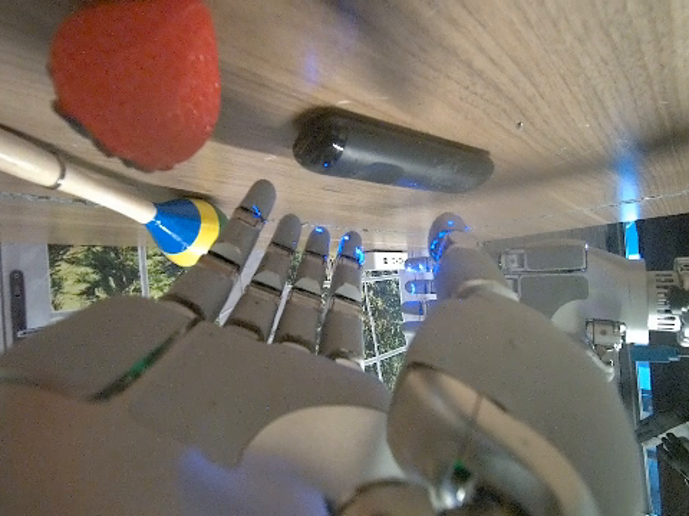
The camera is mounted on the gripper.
The distance between the camera and the surface at 118,136 comes out to nine centimetres.
Of the surface at 174,267 and the surface at 157,225, the camera is farther from the surface at 174,267.
Measured from the camera, the surface at 251,181 sits behind the surface at 249,91 by eleven centimetres.
By my estimate, the surface at 418,36 is eleven centimetres from the camera.
Along the camera's viewing axis, the surface at 49,297 is forty-five centimetres out.
The distance from the surface at 249,91 to the surface at 418,36 is seven centimetres.
Taking depth into account, the surface at 174,267 and the surface at 157,225 are thirty-six centimetres apart.
